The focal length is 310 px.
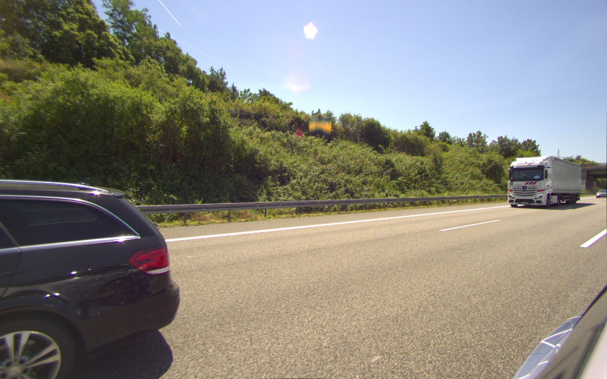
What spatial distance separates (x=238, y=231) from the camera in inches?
415

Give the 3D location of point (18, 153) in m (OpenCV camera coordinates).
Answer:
(-11.86, -1.32, 13.25)

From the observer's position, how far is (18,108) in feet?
43.4

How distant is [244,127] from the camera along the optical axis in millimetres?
25478

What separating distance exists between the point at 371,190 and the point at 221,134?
41.3ft

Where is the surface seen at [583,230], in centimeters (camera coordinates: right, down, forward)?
(977, 148, 1081)

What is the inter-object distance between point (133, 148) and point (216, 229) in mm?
9031

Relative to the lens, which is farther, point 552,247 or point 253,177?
point 253,177

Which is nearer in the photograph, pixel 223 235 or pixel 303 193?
pixel 223 235

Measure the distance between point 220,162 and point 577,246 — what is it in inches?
641

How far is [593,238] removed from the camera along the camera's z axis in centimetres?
907

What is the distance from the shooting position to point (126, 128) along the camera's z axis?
16082 mm

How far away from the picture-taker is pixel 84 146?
1425cm

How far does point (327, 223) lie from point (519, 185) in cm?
2035

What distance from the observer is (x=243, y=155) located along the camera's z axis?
19.5 metres

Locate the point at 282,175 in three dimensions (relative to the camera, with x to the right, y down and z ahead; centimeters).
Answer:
(-112, -68, 2119)

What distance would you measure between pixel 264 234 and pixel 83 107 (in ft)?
37.9

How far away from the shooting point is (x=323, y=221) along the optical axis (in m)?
13.2

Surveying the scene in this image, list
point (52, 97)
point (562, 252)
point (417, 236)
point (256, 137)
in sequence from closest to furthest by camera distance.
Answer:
1. point (562, 252)
2. point (417, 236)
3. point (52, 97)
4. point (256, 137)

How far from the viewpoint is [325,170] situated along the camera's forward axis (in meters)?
24.0

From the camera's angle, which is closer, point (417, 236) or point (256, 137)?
point (417, 236)

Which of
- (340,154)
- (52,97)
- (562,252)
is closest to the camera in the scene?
(562,252)

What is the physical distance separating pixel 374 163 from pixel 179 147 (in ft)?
57.6
